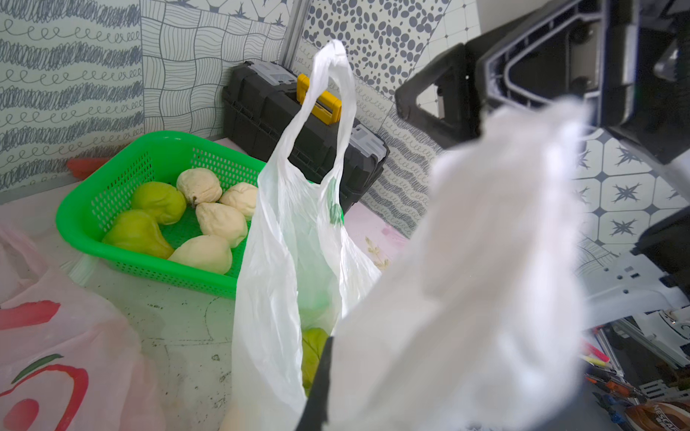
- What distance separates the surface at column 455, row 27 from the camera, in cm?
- The z-distance from the camera to the surface at column 455, row 27 is 54 centimeters.
